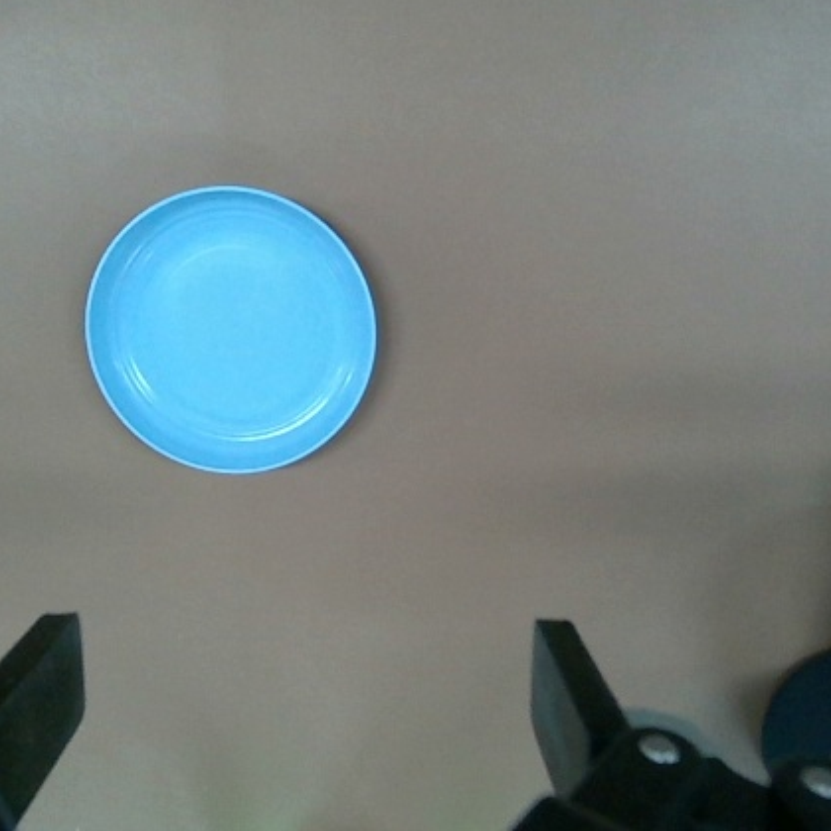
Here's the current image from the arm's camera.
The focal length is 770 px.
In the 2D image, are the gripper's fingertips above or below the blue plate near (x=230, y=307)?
below
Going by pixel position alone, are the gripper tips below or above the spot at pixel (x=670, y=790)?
above
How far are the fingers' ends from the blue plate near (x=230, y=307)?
15.7 inches
